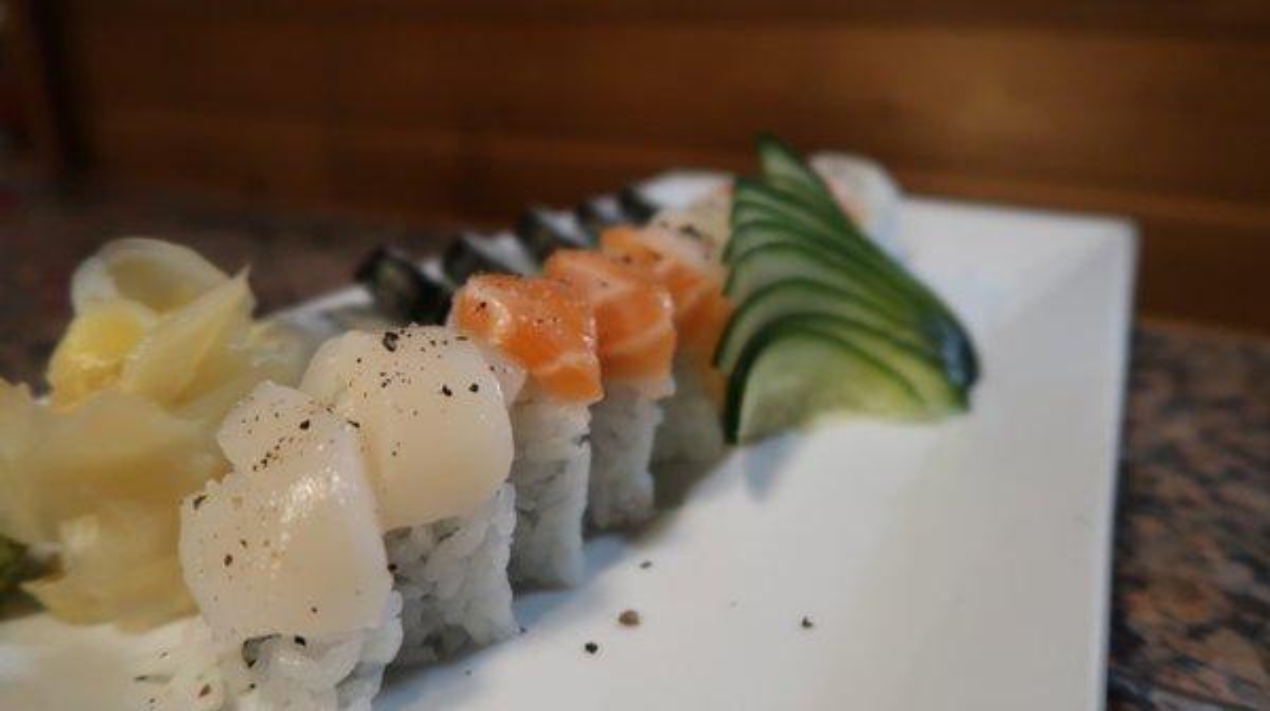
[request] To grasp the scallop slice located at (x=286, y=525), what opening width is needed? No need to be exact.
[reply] 3cm.
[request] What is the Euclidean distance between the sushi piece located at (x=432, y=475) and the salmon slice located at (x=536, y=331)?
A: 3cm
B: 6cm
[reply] A: 3cm
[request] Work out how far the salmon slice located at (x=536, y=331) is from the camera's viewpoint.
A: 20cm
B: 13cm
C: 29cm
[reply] A: 20cm
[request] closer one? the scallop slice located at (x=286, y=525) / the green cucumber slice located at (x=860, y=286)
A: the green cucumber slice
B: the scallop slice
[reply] B: the scallop slice
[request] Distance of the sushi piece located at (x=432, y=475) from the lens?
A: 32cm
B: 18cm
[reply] B: 18cm
